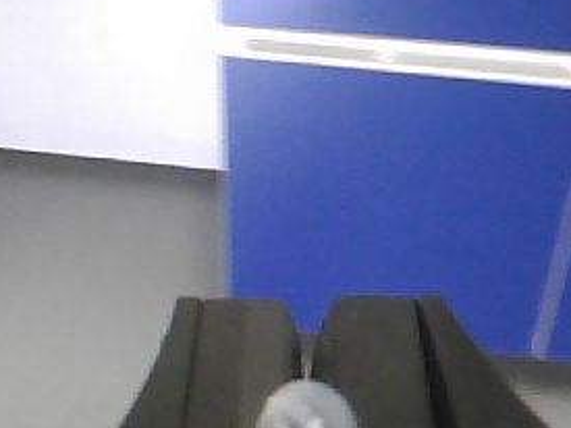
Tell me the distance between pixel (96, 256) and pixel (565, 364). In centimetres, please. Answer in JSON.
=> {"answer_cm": 66.7}
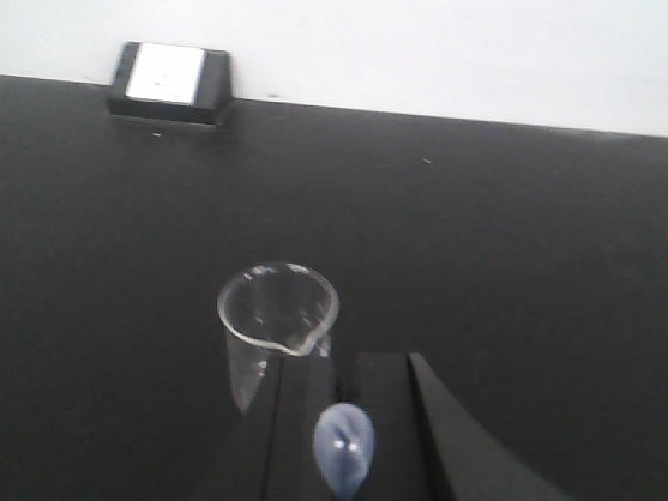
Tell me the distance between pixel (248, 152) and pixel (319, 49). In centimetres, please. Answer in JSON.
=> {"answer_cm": 18.0}
